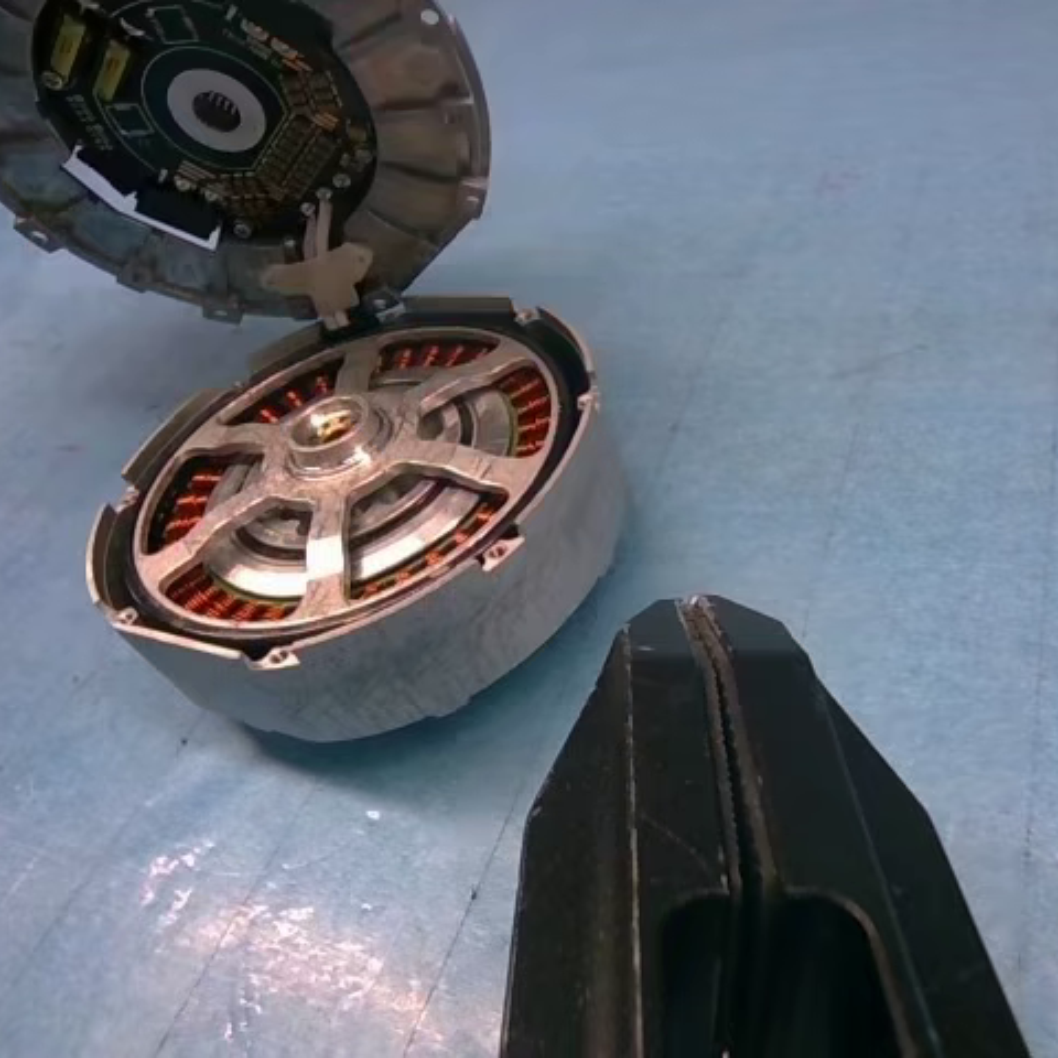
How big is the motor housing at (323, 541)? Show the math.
True size ≈ 8.8 cm
Opposite edges: (104, 615), (614, 445)
Size in the image = √((614 − 104)² + (615 − 445)²) = 538 px
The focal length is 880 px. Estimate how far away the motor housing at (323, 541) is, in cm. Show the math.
Distance = focal length × true size / size in the image = 880 × 8.8 / 538 = 14.4 cm
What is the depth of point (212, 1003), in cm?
12.7
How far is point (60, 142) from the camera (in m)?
0.164
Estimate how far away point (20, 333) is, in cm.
31.3
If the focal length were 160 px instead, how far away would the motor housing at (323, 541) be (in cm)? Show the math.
Distance = focal length × true size / size in the image = 160 × 8.8 / 538 = 2.6 cm
